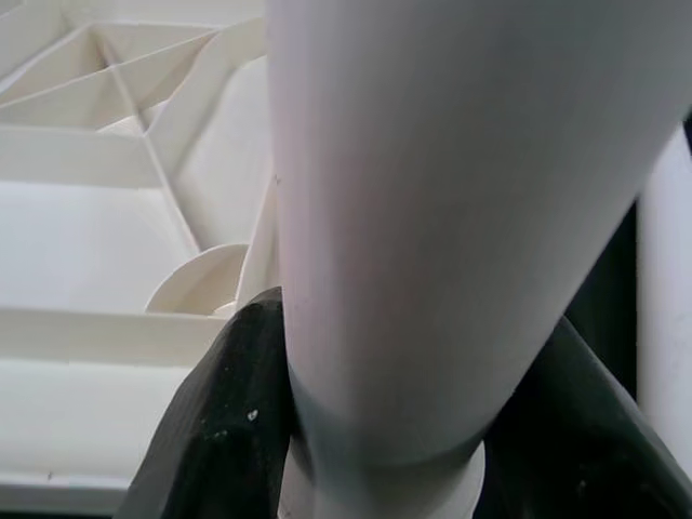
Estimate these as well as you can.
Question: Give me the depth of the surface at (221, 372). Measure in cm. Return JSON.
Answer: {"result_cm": 6.0}

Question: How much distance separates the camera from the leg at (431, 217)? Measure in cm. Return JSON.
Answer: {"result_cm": 5.0}

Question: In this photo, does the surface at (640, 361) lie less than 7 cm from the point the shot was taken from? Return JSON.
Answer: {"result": false}

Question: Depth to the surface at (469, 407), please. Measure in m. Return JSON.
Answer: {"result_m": 0.056}

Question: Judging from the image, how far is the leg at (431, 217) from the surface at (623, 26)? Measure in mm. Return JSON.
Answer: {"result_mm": 25}

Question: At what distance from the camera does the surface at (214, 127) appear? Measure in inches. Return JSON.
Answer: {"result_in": 11.5}

